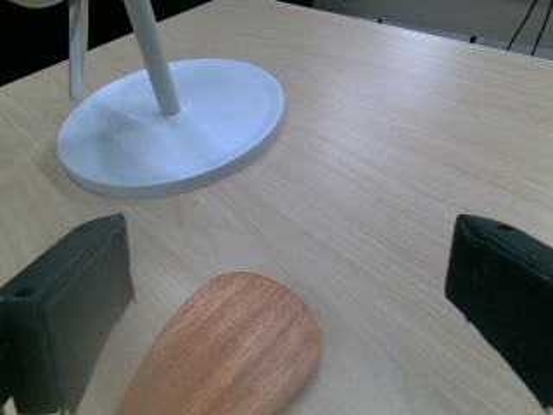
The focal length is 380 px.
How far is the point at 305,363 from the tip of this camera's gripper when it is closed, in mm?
93

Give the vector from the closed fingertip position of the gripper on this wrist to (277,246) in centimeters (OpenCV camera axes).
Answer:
(-0.2, 1.8, 12.4)

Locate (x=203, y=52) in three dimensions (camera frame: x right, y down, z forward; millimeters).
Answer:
(-91, -190, 455)

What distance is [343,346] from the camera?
0.189 m

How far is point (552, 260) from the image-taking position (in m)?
0.074

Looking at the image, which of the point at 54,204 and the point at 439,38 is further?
the point at 439,38

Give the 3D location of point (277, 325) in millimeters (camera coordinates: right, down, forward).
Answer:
(0, 60, 191)

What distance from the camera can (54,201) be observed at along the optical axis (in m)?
0.284

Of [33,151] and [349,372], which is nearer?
[349,372]

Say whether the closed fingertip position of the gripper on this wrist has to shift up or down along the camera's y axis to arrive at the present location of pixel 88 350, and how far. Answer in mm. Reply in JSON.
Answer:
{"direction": "down", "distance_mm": 22}

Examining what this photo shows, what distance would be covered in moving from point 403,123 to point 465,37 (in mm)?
1271

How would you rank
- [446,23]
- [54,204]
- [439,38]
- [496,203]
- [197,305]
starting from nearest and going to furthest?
[197,305] → [496,203] → [54,204] → [439,38] → [446,23]

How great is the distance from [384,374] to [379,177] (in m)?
0.140

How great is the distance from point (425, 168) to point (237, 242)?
146mm

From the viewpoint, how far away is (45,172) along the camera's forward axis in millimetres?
312

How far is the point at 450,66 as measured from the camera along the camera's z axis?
37.6 cm

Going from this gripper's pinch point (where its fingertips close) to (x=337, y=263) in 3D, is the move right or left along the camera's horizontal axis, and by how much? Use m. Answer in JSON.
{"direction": "right", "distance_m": 0.033}

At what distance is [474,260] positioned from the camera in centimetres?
8.7

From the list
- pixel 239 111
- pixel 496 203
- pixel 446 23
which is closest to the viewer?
pixel 496 203

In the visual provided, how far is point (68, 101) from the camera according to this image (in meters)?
0.399

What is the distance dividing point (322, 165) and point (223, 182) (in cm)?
7.6

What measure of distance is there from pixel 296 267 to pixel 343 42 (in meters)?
0.317

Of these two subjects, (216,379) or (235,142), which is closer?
(216,379)

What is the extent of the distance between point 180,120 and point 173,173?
7.2cm

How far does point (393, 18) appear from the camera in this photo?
1.457m

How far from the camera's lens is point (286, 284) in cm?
21.6

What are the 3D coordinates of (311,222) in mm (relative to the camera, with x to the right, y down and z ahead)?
(23, 10, 249)
